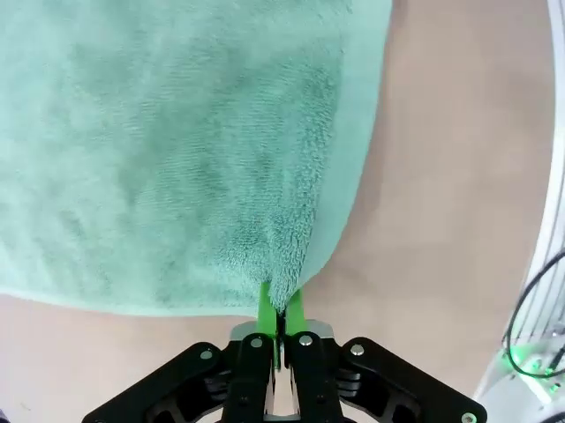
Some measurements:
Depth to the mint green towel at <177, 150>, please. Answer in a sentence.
In this image, the depth of the mint green towel at <177, 150> is roughly 15.4 cm.
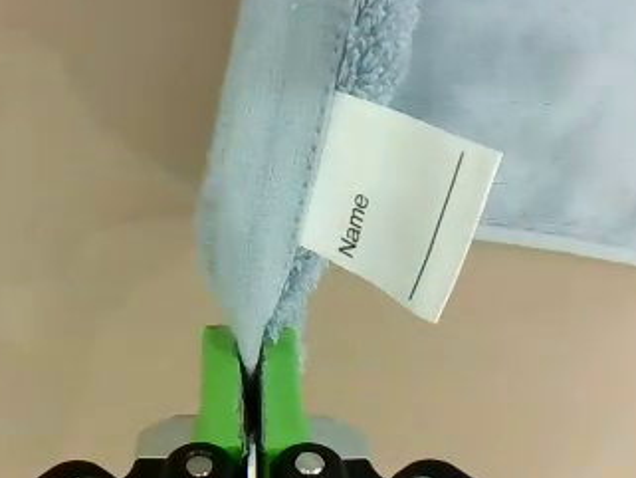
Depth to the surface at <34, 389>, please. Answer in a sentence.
In this image, the depth of the surface at <34, 389> is roughly 26.3 cm.
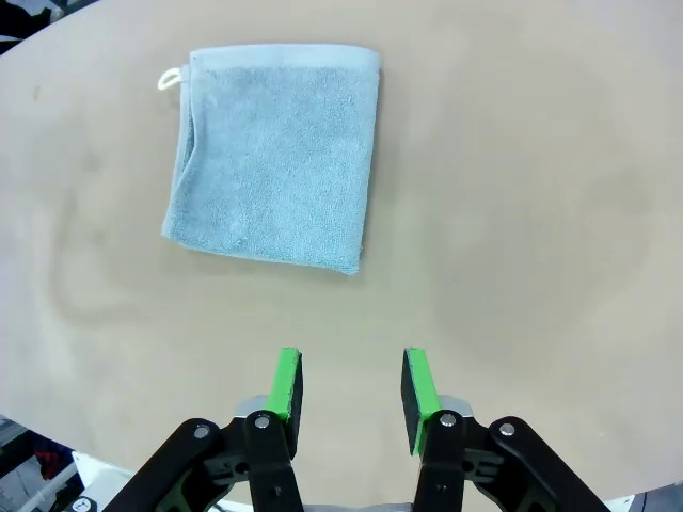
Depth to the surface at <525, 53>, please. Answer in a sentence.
In this image, the depth of the surface at <525, 53> is roughly 27.2 cm.
